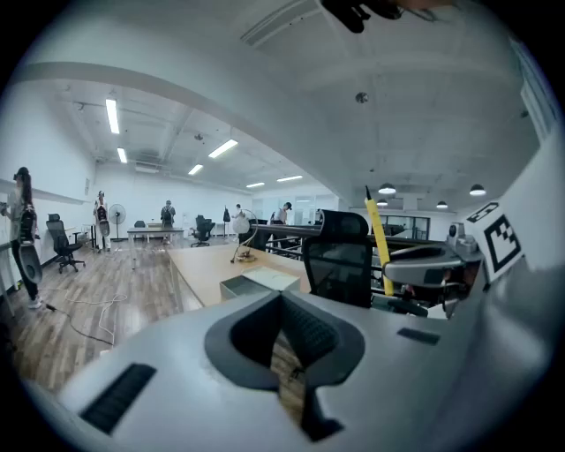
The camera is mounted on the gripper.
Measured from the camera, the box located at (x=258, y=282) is 52.8 cm away.
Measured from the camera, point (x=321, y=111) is 238.1 cm away.
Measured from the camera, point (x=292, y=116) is 176.1 cm away.
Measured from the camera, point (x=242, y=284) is 58.4 cm away.
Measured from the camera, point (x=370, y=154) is 362.6 cm away.
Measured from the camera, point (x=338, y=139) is 324.5 cm away.
